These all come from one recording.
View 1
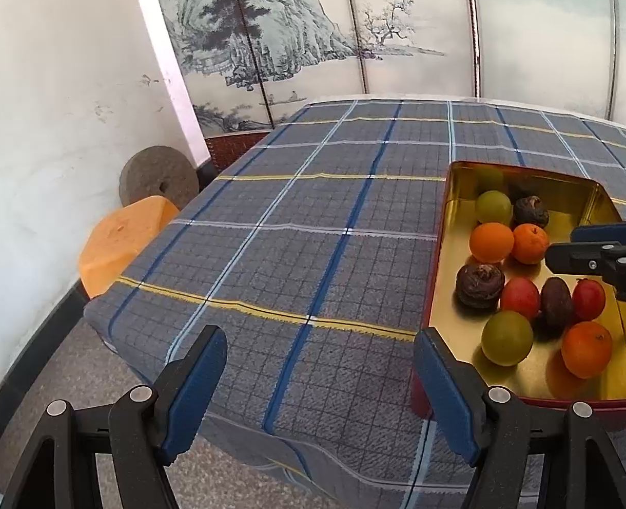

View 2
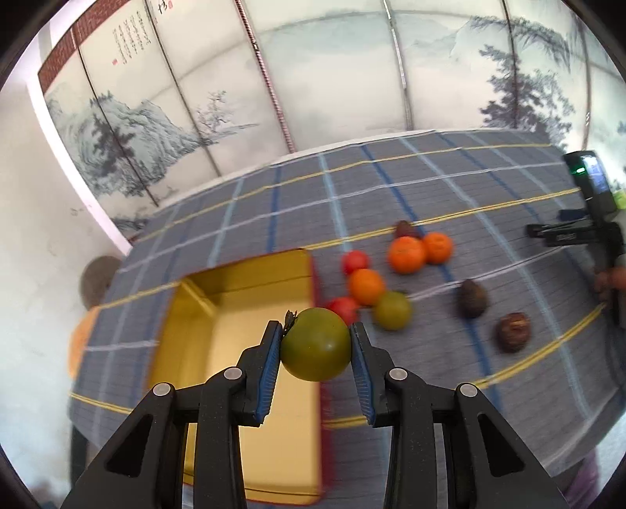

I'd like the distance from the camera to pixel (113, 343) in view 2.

The depth of pixel (113, 343) in view 2 is 30 cm.

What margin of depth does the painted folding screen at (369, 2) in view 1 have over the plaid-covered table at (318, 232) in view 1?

Relative to the plaid-covered table at (318, 232) in view 1, the painted folding screen at (369, 2) in view 1 is further back by 54 cm.

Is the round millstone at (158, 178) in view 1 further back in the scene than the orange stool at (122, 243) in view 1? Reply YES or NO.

YES

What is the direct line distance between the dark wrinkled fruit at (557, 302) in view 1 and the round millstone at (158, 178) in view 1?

A straight line from the dark wrinkled fruit at (557, 302) in view 1 to the round millstone at (158, 178) in view 1 would be 167 cm long.

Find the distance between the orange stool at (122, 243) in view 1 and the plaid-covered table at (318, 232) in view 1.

The estimated distance from the plaid-covered table at (318, 232) in view 1 to the orange stool at (122, 243) in view 1 is 64 cm.

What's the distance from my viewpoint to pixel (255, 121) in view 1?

From the lens, pixel (255, 121) in view 1 is about 149 cm away.

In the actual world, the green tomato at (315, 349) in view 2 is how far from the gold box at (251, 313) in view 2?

From the green tomato at (315, 349) in view 2 to the gold box at (251, 313) in view 2 it is 19 cm.

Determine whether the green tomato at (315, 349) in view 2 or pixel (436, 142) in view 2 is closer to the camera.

Between the green tomato at (315, 349) in view 2 and pixel (436, 142) in view 2, the one that comes first in depth is the green tomato at (315, 349) in view 2.

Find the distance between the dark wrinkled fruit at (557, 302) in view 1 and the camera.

The estimated depth of the dark wrinkled fruit at (557, 302) in view 1 from the camera is 17 cm.

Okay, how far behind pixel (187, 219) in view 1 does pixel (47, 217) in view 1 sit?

Relative to the camera, pixel (47, 217) in view 1 is deeper than pixel (187, 219) in view 1 by 63 cm.

